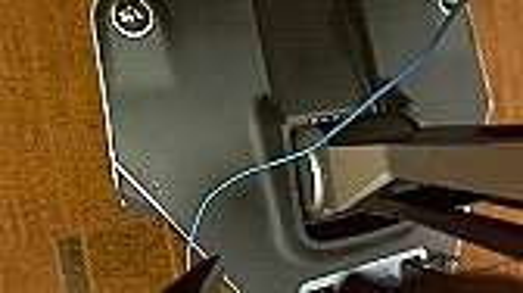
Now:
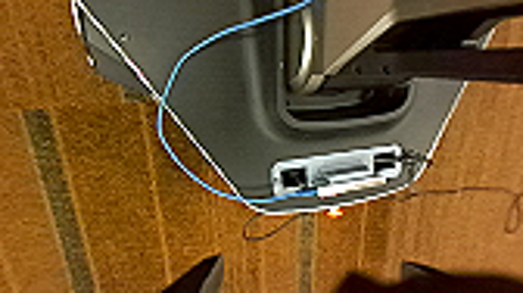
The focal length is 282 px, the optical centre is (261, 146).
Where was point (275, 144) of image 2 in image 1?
[299, 267]
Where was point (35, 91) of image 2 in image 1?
[70, 220]
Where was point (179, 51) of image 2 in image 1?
[203, 191]
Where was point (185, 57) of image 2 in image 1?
[210, 197]
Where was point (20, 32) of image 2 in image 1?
[60, 170]
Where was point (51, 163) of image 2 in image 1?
[80, 289]
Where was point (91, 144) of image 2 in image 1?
[119, 264]
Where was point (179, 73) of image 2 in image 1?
[204, 213]
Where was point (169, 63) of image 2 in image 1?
[195, 203]
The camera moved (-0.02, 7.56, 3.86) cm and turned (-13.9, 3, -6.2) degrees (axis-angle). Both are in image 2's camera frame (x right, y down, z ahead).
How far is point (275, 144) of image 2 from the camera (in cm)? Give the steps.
In image 1: (299, 267)
Lens distortion: small
With the camera's turn undone = (299, 267) rotated by (13.9, -3, 6.2) degrees = (273, 194)
Shift in y = 194 - 144 = 50 px
Pixels from centre = 194 - 146 = 48 px
Depth = (focal length * move down - pixels from centre * move ahead) / shift = (282 * 7.56 - 48 * 3.86) / 50 = (2131.92 - 185.28) / 50 = 1946.64 / 50 = 38.9 cm
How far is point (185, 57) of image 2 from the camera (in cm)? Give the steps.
In image 1: (210, 197)
Lens distortion: small
With the camera's turn undone = (210, 197) rotated by (13.9, -3, 6.2) degrees = (194, 122)
Shift in y = 122 - 57 = 65 px
Pixels from centre = 122 - 146 = -24 px
Depth = (focal length * move down - pixels from centre * move ahead) / shift = (282 * 7.56 - (-24) * 3.86) / 65 = (2131.92 - (-92.64)) / 65 = 2224.56 / 65 = 34.2 cm
